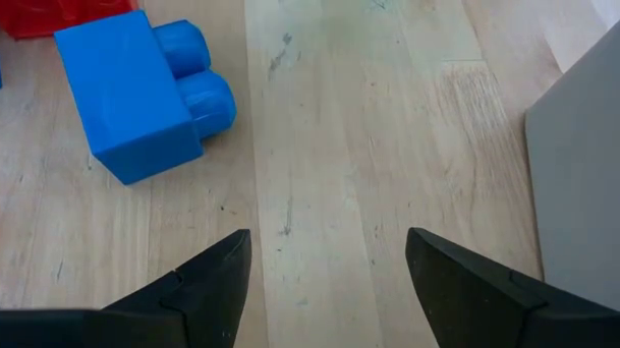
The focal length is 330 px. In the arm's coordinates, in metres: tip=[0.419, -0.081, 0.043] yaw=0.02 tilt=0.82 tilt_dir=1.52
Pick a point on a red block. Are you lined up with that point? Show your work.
Red block: pixel (31, 18)
Going straight down, the gripper lands at: (312, 266)
Gap right in the image ≈ -0.144 m
Gap up in the image ≈ 0.115 m
Image right, in the arm's axes = (cos(yaw), sin(yaw)) = (cos(0.02), sin(0.02)) = (1.000, 0.020)
Image up, in the arm's axes = (-sin(yaw), cos(yaw)) = (-0.020, 1.000)
Move = gap right × image right + gap up × image up = -0.144 × (1.000, 0.020) + 0.115 × (-0.020, 1.000) = (-0.146, 0.112) m
Target = tip + move = (0.419, -0.081) + (-0.146, 0.112) = (0.273, 0.031) m
Distance to move = √((-0.146)² + 0.112²) = 0.184 m
Lined up (within 0.02 m)? 0.184 ≥ 0.02, so no
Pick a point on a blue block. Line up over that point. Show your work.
Blue block: pixel (155, 102)
Going straight down, the gripper lands at: (312, 266)
Gap right in the image ≈ -0.067 m
Gap up in the image ≈ 0.055 m
Image right, in the arm's axes = (cos(yaw), sin(yaw)) = (cos(0.02), sin(0.02)) = (1.000, 0.020)
Image up, in the arm's axes = (-sin(yaw), cos(yaw)) = (-0.020, 1.000)
Move = gap right × image right + gap up × image up = -0.067 × (1.000, 0.020) + 0.055 × (-0.020, 1.000) = (-0.068, 0.054) m
Target = tip + move = (0.419, -0.081) + (-0.068, 0.054) = (0.351, -0.027) m
Distance to move = √((-0.068)² + 0.054²) = 0.087 m
Lined up to begin with (within 0.02 m)? 0.087 ≥ 0.02, so no
